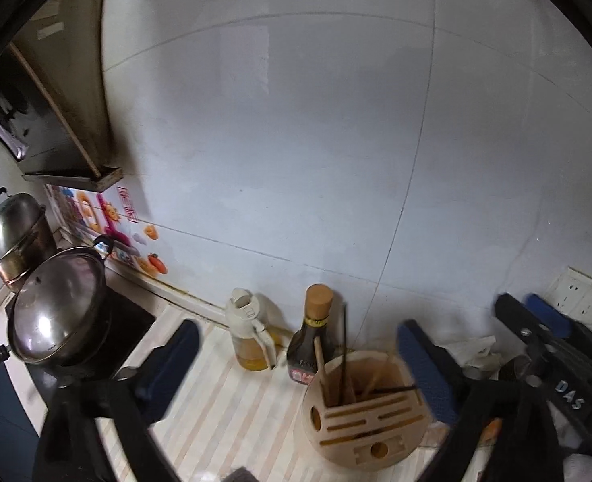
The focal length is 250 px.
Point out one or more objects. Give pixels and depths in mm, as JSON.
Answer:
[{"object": "round beige utensil holder", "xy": [362, 412], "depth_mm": 197}, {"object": "oil jug", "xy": [251, 331], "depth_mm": 328}, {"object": "striped counter", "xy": [231, 412], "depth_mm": 342}, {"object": "dark sauce bottle", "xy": [314, 335], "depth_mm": 303}]

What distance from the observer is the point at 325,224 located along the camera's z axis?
10.74 inches

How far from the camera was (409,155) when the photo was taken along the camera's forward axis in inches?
7.71

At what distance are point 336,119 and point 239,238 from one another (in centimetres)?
20.3

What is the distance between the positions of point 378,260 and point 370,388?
15.2 centimetres

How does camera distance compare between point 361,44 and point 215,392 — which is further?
point 215,392

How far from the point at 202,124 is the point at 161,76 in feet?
0.307

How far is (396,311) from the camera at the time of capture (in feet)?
1.029

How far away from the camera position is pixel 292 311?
39.5 cm

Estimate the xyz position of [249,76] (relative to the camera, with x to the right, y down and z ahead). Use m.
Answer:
(-0.045, -0.160, 0.198)

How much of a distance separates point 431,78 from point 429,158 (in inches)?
2.89

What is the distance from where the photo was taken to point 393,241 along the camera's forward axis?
0.832 feet

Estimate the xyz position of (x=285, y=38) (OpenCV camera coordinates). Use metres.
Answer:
(-0.010, -0.180, 0.166)

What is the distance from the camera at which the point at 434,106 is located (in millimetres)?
161

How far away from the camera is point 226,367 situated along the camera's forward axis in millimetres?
411

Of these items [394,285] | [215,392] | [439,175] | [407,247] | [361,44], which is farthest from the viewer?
[215,392]

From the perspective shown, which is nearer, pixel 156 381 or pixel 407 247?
pixel 156 381

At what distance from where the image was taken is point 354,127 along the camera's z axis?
19.9 cm
